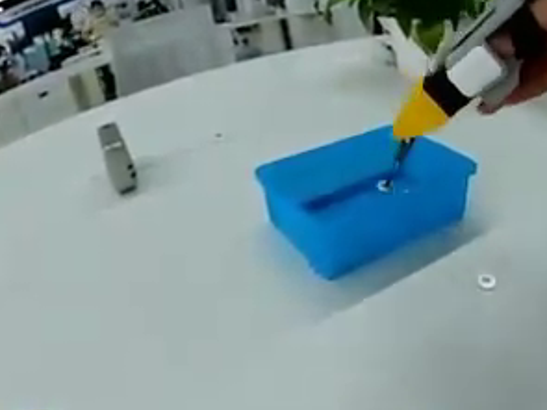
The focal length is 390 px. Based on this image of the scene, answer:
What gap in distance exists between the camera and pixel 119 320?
0.290m

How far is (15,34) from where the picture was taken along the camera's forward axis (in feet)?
13.779

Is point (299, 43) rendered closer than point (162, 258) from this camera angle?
No

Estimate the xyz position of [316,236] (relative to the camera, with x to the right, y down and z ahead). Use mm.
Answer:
(30, 22, 277)

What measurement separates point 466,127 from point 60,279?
0.552m

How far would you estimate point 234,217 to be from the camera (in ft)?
1.296

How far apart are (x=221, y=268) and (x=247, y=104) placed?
0.460m

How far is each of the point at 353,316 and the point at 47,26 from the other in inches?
225.93

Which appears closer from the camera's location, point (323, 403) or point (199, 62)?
point (323, 403)

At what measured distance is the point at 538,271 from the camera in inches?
10.28

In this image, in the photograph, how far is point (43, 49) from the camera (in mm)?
4400

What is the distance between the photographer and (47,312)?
30.6 centimetres

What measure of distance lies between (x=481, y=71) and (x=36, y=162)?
2.579 ft

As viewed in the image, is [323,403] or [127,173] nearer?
[323,403]

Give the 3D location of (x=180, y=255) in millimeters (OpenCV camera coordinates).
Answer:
(-85, 46, 353)

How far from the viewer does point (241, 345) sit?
0.254 m

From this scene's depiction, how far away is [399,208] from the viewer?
0.952 feet

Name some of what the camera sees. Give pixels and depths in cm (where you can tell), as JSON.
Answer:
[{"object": "table", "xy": [178, 307], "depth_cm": 29.5}, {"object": "thin tweezers", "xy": [401, 153]}]
